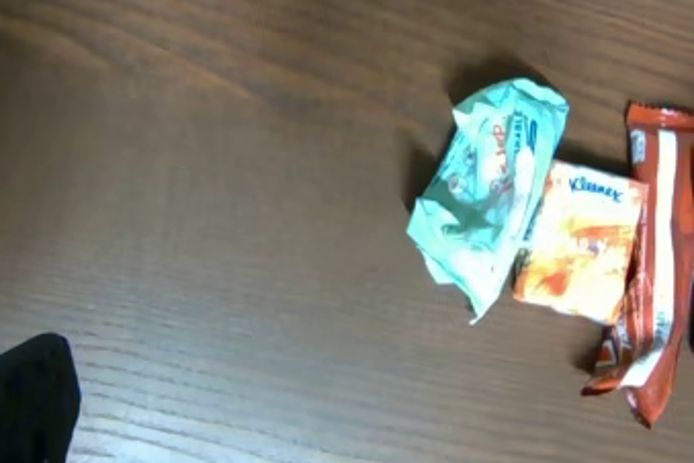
Input: Turn this photo 90° to the right: does the teal packet near (475, 207) end up below or above the orange packet near (672, 132)?
Output: Above.
Input: From the camera's view, which side of the teal packet near (475, 207) should you push, right or left, to slide it away from the orange packet near (672, 132)?
Output: Right.
Input: Suppose a haze effect is added that grows stronger toward the bottom of the picture; which of the teal packet near (475, 207) or the orange packet near (672, 132) looks hazier?
Output: The teal packet.
